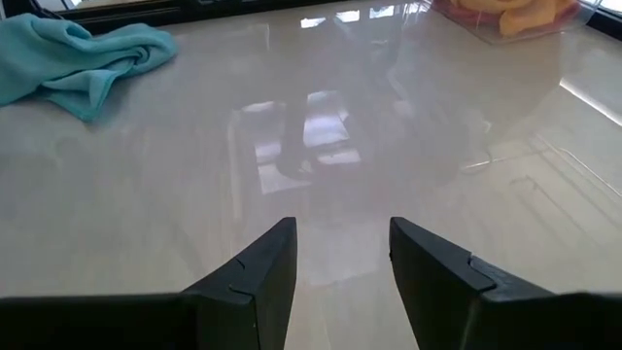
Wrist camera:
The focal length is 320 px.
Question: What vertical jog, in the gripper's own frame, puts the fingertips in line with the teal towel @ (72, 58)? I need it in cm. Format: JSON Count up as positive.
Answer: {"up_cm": 5.6}

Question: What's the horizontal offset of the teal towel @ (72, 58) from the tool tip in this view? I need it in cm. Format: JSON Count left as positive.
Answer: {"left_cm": 27.6}

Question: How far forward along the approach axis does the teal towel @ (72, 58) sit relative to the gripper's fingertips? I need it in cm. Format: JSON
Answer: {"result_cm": 26.6}

